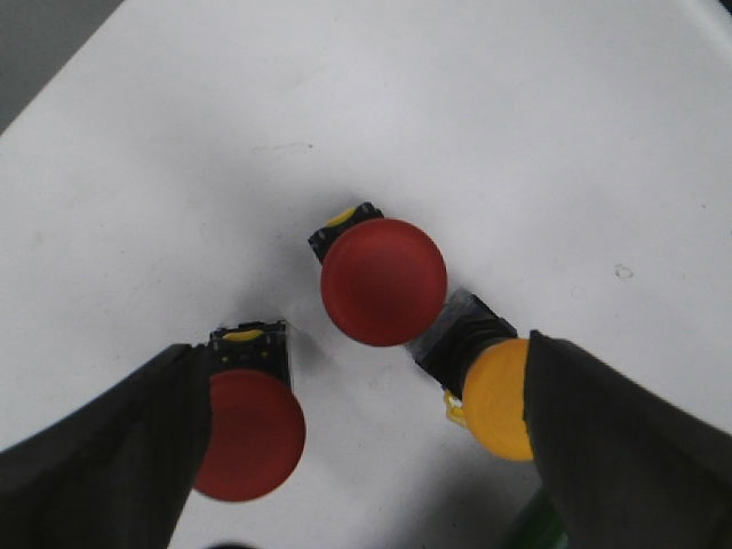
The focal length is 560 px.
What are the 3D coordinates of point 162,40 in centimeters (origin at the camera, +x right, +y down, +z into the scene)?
(-8.0, -8.3, 22.4)

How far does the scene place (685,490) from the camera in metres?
0.066

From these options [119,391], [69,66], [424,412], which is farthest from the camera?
[424,412]

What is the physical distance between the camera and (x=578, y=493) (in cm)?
9.8

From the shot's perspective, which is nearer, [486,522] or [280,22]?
[280,22]

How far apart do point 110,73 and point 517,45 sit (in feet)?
0.547

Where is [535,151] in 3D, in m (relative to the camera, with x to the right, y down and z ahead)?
(0.074, -0.044, 0.247)

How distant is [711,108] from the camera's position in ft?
0.840

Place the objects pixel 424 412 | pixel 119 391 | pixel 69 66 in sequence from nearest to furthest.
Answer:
pixel 119 391 < pixel 69 66 < pixel 424 412

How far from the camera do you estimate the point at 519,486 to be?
0.854 ft

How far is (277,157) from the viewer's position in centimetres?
23.3

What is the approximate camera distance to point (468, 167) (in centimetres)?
24.4

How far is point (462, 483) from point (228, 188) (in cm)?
16.7

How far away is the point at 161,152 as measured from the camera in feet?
0.745

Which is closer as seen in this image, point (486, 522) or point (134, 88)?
point (134, 88)

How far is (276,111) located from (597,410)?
0.180 metres

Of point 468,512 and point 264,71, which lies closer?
point 264,71

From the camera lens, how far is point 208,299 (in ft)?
0.771

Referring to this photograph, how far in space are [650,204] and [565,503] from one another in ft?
0.626

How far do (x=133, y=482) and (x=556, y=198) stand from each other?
21.3cm

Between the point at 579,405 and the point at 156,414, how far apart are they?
0.228 feet

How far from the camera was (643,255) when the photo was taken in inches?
10.19

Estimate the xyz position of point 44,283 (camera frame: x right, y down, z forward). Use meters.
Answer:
(-0.128, 0.012, 0.226)
